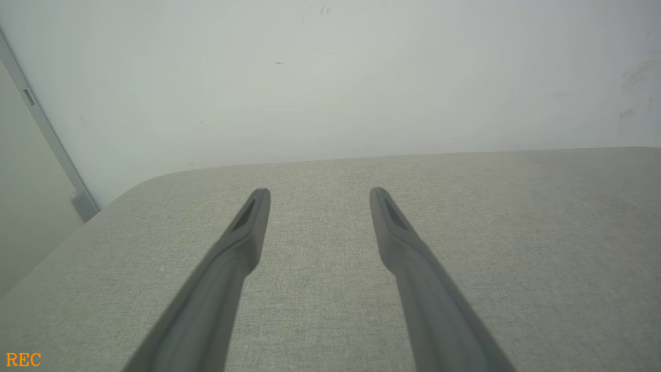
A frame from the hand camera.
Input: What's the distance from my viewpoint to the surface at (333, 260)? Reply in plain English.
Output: Roughly 25.1 cm.
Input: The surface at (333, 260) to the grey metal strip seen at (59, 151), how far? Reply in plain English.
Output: Just about 83.8 cm.
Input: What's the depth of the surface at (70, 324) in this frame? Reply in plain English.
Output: Maybe 21.0 cm.
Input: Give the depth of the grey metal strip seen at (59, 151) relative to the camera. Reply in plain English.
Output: 63.6 cm, roughly.
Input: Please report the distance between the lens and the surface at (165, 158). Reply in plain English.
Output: Maybe 65.9 cm.
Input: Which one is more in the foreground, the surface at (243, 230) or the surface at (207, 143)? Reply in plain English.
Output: The surface at (243, 230) is nearer.
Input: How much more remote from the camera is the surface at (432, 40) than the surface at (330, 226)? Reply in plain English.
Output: Approximately 22.5 cm.
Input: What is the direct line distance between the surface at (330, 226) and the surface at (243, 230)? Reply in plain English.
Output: Best guess: 21.6 cm.
